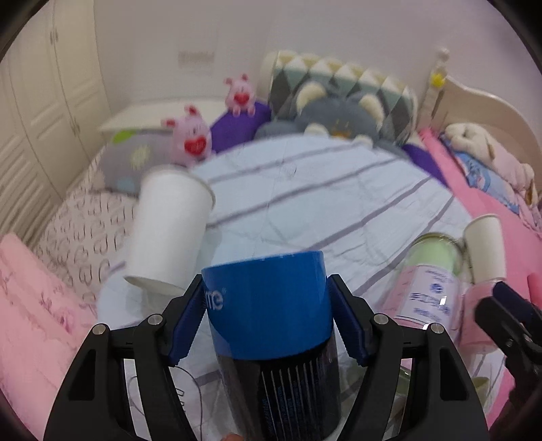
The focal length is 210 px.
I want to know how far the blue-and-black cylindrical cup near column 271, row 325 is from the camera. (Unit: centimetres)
8cm from the camera.
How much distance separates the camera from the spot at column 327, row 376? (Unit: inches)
It's about 3in away.
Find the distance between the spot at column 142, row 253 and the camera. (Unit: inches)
It's about 5in away.
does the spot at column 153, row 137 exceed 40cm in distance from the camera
yes
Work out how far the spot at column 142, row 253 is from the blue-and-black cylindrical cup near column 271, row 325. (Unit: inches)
4in or so.
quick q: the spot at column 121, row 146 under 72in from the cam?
yes
